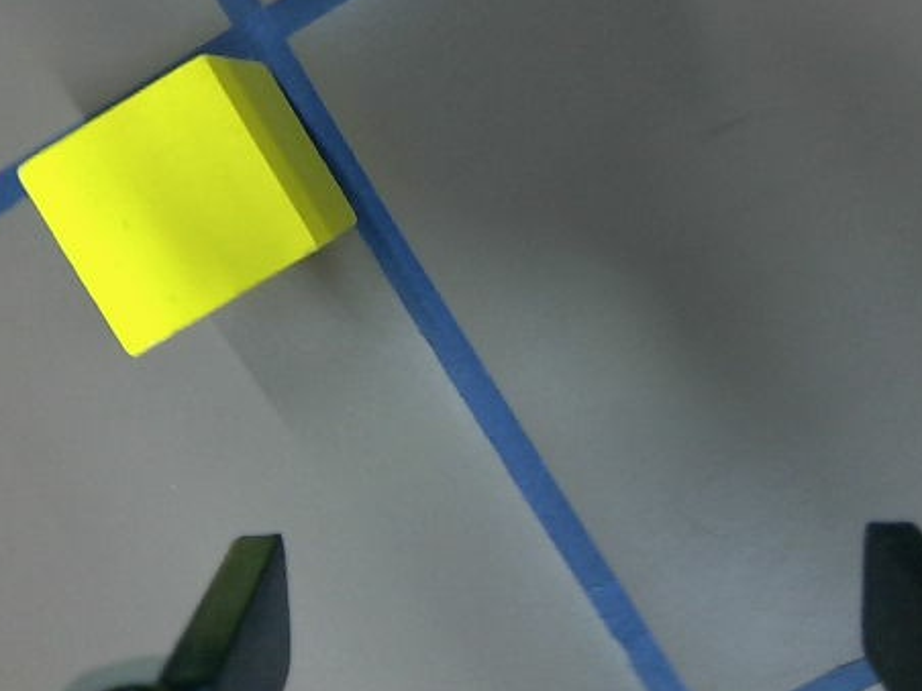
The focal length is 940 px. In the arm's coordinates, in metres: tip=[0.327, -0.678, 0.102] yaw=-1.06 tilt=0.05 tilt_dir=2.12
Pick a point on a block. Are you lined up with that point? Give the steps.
Block: pixel (196, 188)
Going straight down, the gripper lands at: (558, 379)
Gap right in the image ~ -0.080 m
Gap up in the image ~ 0.058 m
Image right, in the arm's axes = (cos(yaw), sin(yaw)) = (cos(-1.06), sin(-1.06)) = (0.489, -0.872)
Image up, in the arm's axes = (-sin(yaw), cos(yaw)) = (0.872, 0.489)
Move = gap right * image right + gap up * image up = -0.080 * (0.489, -0.872) + 0.058 * (0.872, 0.489) = (0.011, 0.098) m
Target = tip + move = (0.327, -0.678) + (0.011, 0.098) = (0.338, -0.580) m
Distance to move = sqrt(0.011**2 + 0.098**2) = 0.099 m
Lined up (within 0.02 m)? 0.099 >= 0.02, so no
